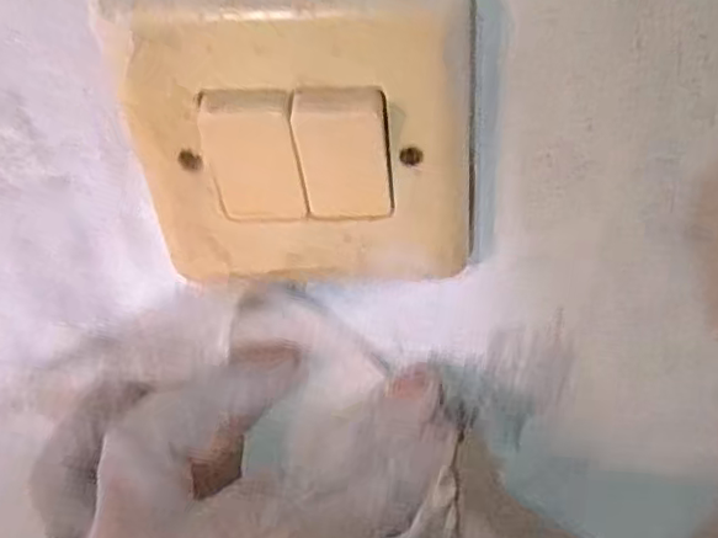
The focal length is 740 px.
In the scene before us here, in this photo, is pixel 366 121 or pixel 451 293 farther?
pixel 451 293

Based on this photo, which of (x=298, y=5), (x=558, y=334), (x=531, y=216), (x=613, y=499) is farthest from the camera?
(x=613, y=499)

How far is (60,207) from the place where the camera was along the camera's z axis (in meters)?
0.206

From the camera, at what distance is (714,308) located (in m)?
0.208

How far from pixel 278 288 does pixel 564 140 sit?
0.288ft

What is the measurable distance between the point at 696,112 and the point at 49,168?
0.530 ft

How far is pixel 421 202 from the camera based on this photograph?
0.184m

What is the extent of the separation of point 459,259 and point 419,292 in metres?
0.021

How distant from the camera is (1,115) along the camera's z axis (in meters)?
0.191

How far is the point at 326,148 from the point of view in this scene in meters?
0.174

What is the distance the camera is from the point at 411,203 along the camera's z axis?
184mm

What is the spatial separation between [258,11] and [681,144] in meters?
0.105

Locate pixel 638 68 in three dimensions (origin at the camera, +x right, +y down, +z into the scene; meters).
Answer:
(0.065, -0.046, 0.166)

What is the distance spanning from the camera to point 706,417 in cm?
23.7

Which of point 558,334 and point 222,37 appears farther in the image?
point 558,334

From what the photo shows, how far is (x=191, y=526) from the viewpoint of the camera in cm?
21.1

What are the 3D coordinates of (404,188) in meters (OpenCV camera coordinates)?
(0.011, -0.019, 0.181)

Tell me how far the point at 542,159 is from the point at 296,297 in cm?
8.0

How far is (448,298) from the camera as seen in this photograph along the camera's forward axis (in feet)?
0.701

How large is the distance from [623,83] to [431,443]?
0.116 meters

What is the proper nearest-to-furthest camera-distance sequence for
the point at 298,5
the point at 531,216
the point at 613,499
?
the point at 298,5 → the point at 531,216 → the point at 613,499

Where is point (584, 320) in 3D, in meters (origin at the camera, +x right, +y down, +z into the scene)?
(0.068, 0.015, 0.216)

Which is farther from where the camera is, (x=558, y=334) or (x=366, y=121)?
(x=558, y=334)
